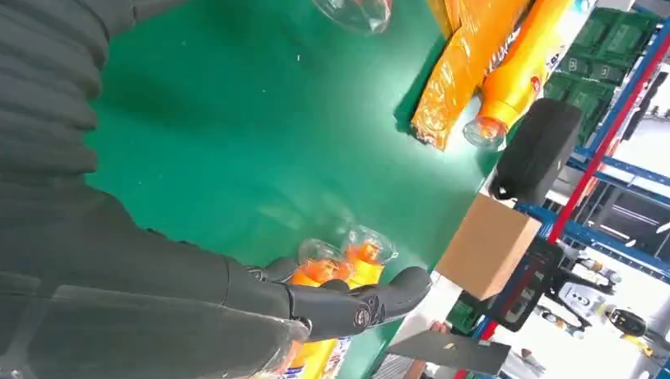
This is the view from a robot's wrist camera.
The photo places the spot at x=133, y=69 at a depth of 18 cm.
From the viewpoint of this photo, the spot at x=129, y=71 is 18 cm away.
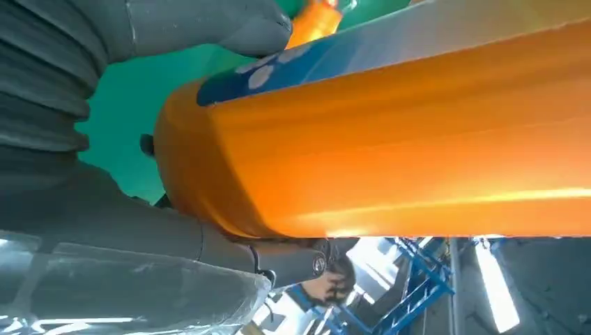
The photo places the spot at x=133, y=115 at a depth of 29 cm.
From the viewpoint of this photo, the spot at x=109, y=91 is 25 cm away.
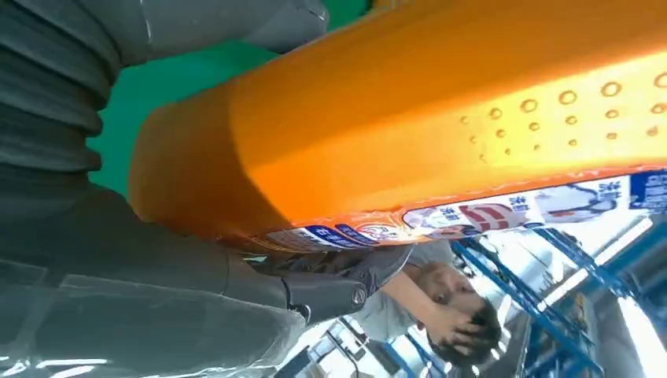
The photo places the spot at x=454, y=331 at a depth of 78 cm.
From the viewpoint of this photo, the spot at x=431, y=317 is 80 cm away.
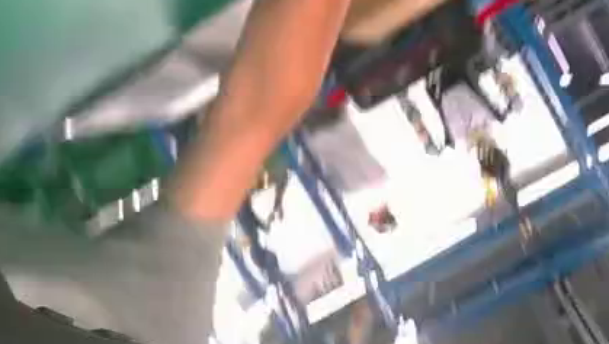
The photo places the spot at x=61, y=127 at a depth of 101 cm.
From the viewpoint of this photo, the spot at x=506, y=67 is 351 cm away.
